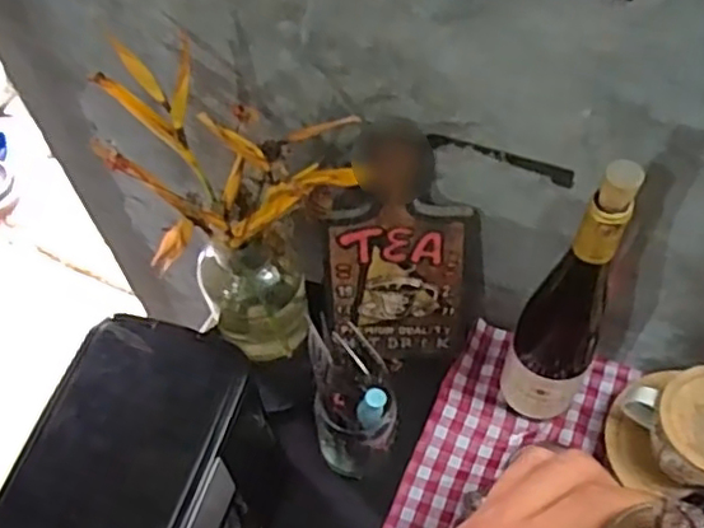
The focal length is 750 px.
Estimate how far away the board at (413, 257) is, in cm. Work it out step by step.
Edge pixels: (397, 119), (396, 366)
Real span ≈ 23.9 cm
Span in pixels = √((397 - 396)² + (366 - 119)²) = 247 px
Depth = focal length · real span / span in pixels = 750 · 23.9 / 247 = 72.6 cm
